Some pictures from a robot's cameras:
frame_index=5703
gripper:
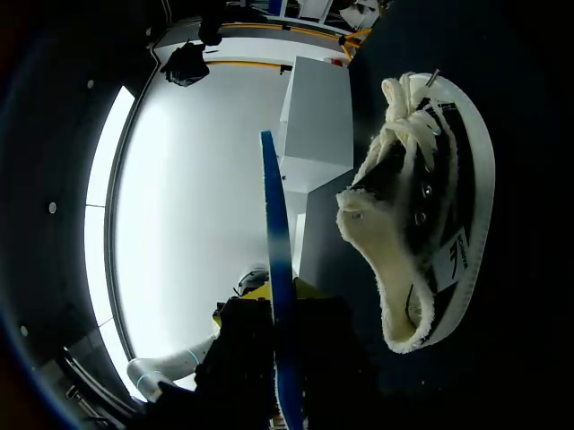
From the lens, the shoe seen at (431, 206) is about 0.08 metres away.
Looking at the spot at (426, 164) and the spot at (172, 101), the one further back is the spot at (172, 101).
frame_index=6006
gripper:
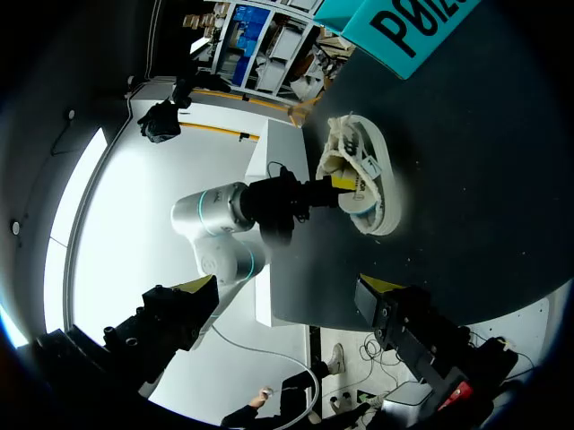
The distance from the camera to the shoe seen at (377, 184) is 0.26 metres.
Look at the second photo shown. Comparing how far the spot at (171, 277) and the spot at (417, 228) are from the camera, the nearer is the spot at (417, 228).
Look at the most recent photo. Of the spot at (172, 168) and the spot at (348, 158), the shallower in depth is the spot at (348, 158).
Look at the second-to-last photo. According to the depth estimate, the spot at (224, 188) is 1.51 metres from the camera.
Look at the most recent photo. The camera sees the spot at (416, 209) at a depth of 0.23 metres.
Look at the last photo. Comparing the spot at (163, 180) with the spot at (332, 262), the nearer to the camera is the spot at (332, 262).
